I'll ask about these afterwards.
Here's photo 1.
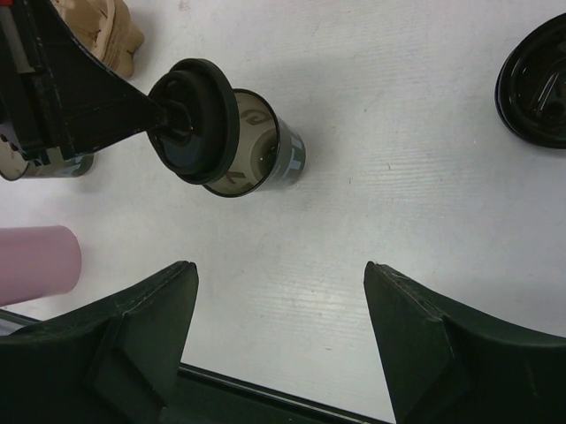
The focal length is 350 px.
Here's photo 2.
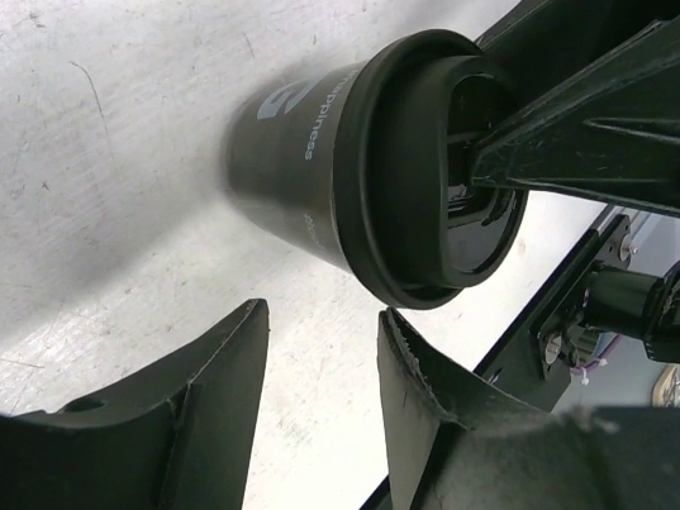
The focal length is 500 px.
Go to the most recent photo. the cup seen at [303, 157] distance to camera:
153 mm
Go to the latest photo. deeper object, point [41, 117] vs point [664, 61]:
point [41, 117]
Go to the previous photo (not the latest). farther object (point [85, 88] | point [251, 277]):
point [251, 277]
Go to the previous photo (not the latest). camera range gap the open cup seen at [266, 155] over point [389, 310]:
172 mm
